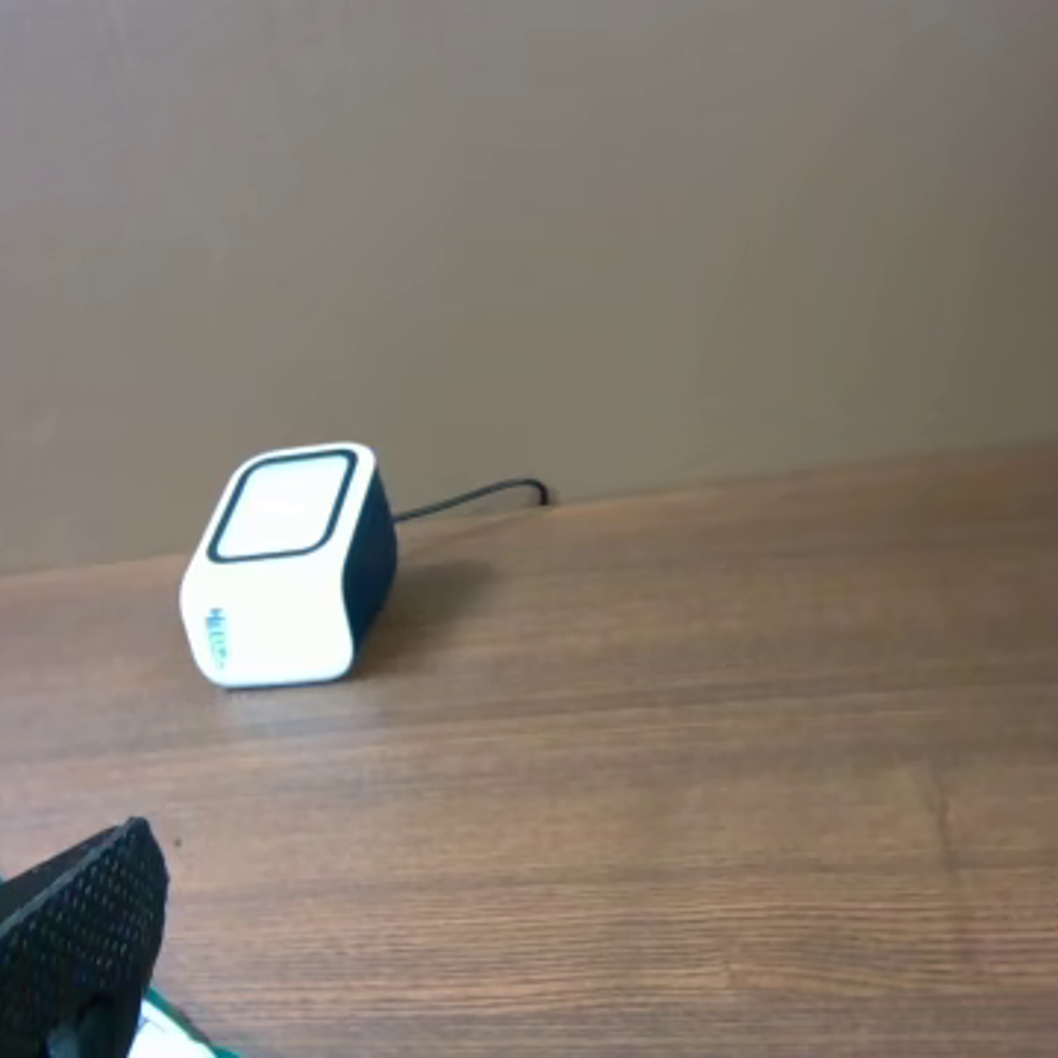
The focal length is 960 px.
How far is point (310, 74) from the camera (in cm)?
54.1
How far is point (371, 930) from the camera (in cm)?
33.4
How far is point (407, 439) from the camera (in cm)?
63.6
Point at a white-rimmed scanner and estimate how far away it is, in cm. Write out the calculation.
Pixel: (289, 574)
Opposite edges: (186, 574), (394, 557)
Apparent size = √((394 − 186)² + (574 − 557)²) = 209 px
True size ≈ 10.7 cm
Distance from the camera = focal length × true size / apparent size = 960 × 10.7 / 209 = 49.1 cm
